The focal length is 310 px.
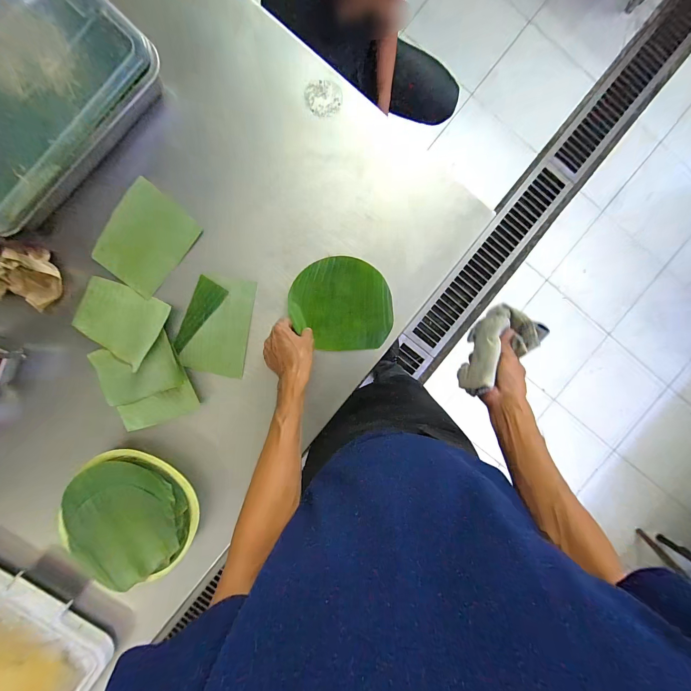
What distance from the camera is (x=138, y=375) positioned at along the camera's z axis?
57.8cm

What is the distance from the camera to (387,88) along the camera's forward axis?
1055mm

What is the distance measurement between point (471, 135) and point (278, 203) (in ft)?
4.577

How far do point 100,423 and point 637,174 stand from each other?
2.325 metres

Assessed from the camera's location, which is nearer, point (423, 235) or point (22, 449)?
point (423, 235)

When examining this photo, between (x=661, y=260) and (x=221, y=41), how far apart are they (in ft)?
6.404

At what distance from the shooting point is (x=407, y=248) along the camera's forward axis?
564 millimetres

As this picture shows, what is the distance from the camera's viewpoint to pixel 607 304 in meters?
1.552

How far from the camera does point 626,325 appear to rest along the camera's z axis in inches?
61.01

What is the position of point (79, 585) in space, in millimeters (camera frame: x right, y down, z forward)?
(-530, 477, 616)

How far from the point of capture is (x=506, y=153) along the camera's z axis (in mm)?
1450

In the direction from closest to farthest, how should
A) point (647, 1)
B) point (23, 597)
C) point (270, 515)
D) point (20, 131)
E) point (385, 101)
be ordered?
point (270, 515) → point (20, 131) → point (23, 597) → point (385, 101) → point (647, 1)

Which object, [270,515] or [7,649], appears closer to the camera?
[270,515]

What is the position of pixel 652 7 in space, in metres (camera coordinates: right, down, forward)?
(1.448, -1.596, 1.461)

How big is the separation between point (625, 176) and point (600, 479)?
1605mm

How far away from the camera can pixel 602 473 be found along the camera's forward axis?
1759 mm

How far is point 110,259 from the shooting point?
545mm

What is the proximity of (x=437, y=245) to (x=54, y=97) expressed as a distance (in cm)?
71.5

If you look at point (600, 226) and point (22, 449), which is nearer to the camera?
point (22, 449)

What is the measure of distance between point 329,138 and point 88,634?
41.54 inches

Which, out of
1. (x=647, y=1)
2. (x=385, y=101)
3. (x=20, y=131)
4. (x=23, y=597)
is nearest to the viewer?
(x=20, y=131)

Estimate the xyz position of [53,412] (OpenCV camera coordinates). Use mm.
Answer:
(-617, 141, 653)

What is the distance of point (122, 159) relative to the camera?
0.572 metres
